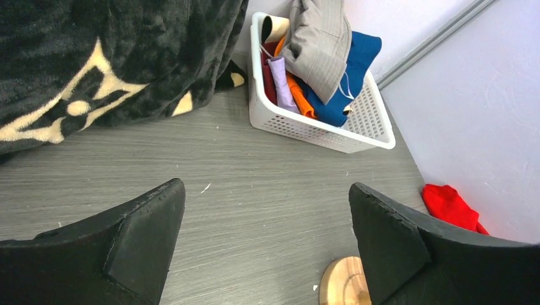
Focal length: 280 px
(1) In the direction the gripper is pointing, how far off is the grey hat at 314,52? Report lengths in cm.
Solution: approximately 36.6 centimeters
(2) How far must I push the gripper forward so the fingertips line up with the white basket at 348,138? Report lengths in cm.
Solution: approximately 28.6 centimeters
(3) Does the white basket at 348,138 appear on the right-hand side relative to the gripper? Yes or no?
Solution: yes
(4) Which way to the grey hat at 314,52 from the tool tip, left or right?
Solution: right
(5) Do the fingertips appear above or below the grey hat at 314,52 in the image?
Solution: below
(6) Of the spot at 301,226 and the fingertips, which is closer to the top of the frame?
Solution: the fingertips
